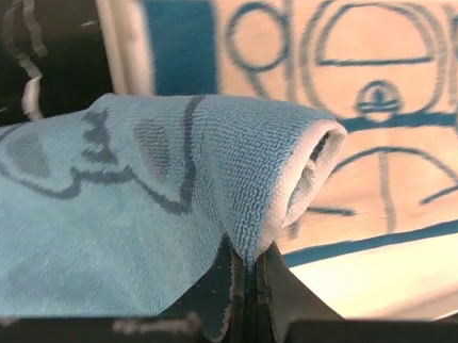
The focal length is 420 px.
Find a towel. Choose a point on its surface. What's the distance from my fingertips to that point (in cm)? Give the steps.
Where the fingertips would meet: at (250, 245), depth ≈ 14.9 cm
Towel: at (437, 87), depth ≈ 33.4 cm
Ahead = object depth − fingertip depth = 33.4 − 14.9 = 18.5 cm
Right of the fingertips ≈ 14.8 cm
Down from the fingertips ≈ -10.2 cm
Distance = √(ahead² + right² + down²) = √(18.5² + 14.8² + (-10.2)²) = 25.8 cm
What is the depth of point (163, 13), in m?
0.249
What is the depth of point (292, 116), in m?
0.127
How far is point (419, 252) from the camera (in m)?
0.355
